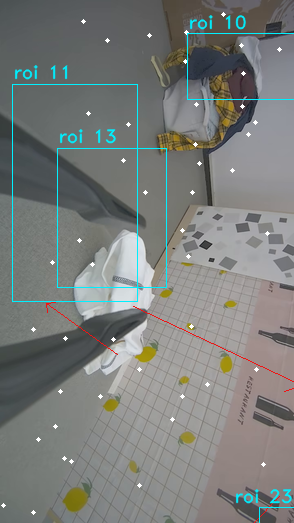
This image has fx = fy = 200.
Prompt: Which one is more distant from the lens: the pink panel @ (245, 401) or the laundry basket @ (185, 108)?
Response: laundry basket

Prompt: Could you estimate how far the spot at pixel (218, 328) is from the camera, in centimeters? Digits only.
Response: 94.1

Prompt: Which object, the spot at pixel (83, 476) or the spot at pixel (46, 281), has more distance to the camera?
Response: spot at pixel (83, 476)

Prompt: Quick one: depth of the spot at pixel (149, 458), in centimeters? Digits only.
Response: 71.4

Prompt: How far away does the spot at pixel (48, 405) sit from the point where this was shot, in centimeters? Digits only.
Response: 30.2

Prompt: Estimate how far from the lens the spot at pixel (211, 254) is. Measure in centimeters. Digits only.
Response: 120.8

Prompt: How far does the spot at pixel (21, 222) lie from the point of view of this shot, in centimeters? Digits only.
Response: 23.3

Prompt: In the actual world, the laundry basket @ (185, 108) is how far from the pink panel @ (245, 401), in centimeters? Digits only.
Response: 132.3

